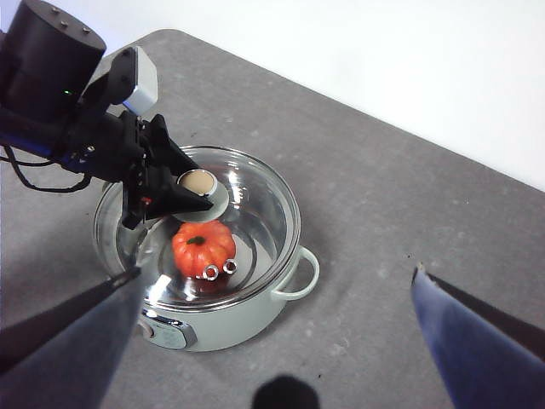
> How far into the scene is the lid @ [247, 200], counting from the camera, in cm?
Around 55.2 centimetres.
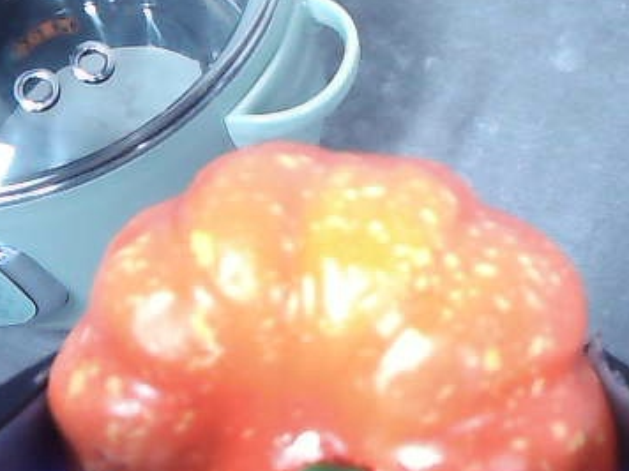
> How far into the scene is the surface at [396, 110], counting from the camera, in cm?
Around 45.1 centimetres.
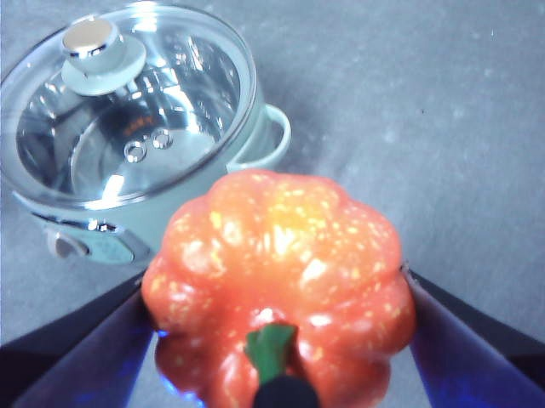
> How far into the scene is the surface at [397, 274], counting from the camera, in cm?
Around 9.8 centimetres.
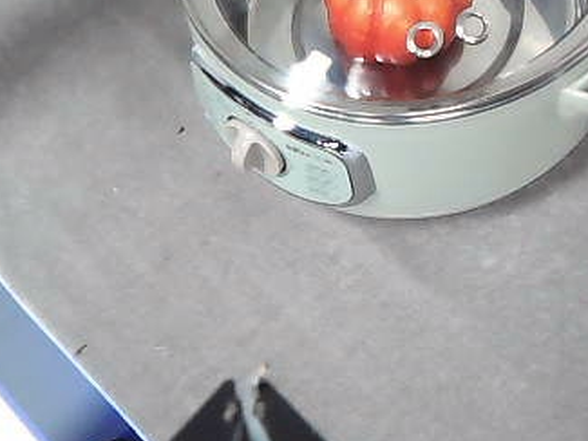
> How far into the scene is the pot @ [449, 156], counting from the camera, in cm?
Around 40.0 centimetres.
